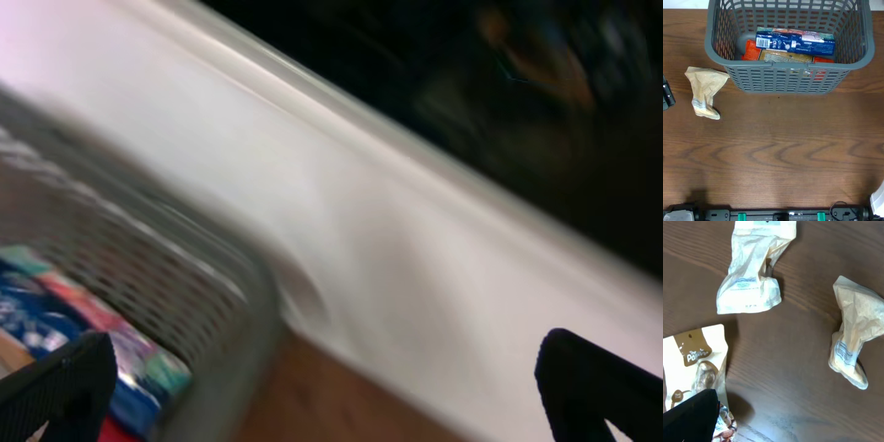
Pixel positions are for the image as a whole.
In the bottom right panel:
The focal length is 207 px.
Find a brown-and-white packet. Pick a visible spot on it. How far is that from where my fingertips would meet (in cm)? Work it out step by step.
Where the fingertips would meet: at (795, 401), depth ≈ 9.5 cm
Brown-and-white packet: at (694, 369), depth ≈ 38.9 cm
Ahead = object depth − fingertip depth = 38.9 − 9.5 = 29.4 cm
Right of the fingertips ≈ -19.5 cm
Down from the fingertips ≈ 4.4 cm
Distance = √(ahead² + right² + down²) = √(29.4² + (-19.5)² + 4.4²) = 35.6 cm
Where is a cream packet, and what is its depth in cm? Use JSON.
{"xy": [752, 267], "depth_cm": 38.6}
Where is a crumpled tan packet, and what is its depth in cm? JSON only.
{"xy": [860, 334], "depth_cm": 36.4}
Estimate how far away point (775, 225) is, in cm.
42.9
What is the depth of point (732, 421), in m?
0.343
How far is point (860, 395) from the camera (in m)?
0.388
